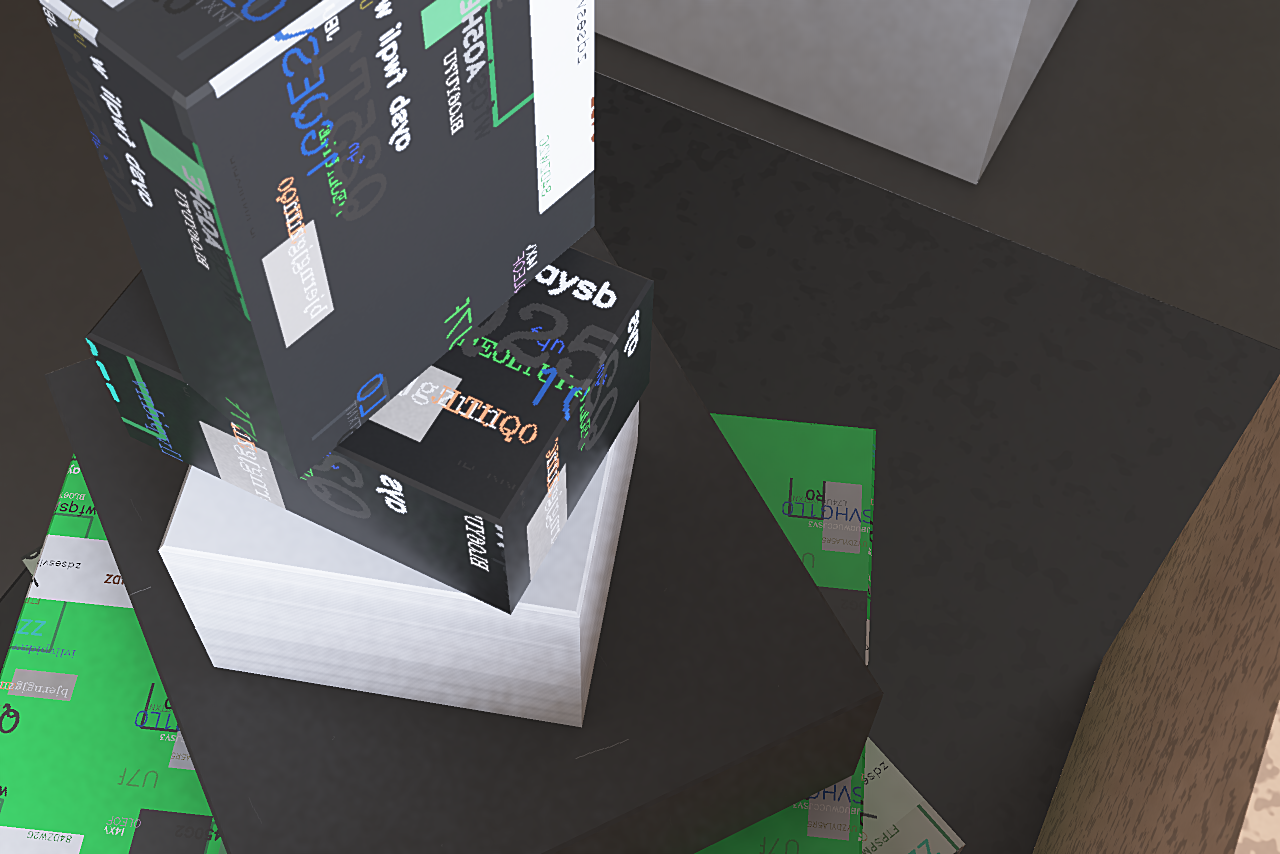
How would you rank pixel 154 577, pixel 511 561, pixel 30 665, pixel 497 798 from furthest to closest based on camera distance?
pixel 30 665 → pixel 154 577 → pixel 497 798 → pixel 511 561

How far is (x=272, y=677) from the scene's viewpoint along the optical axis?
0.345 m

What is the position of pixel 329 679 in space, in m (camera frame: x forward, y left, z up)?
(0.341, 0.063, -0.052)

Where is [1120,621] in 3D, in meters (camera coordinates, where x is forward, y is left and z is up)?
(0.456, -0.131, -0.053)

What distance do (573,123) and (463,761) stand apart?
0.136 m

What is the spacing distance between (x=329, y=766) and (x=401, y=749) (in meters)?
0.015

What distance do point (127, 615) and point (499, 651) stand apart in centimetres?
13.4

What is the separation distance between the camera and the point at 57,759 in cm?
38.6

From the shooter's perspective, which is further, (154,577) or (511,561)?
(154,577)

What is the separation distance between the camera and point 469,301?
0.278 meters

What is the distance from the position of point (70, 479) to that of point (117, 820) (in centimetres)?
9.3

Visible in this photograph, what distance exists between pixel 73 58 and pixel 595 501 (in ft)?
0.428

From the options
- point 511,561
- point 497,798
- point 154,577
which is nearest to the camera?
point 511,561

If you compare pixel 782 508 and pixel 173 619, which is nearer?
pixel 173 619

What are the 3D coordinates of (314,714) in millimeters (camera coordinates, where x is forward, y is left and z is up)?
(341, 67, -59)

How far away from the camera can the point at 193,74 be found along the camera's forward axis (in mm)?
198

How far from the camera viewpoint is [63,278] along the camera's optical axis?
163.9cm

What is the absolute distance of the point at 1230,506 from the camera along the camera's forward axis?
325mm

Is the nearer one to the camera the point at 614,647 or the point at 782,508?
the point at 614,647

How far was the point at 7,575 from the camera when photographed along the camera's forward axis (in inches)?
57.73

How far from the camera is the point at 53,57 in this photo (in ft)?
5.886

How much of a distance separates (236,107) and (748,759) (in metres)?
0.187

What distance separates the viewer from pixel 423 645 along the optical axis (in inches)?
12.52
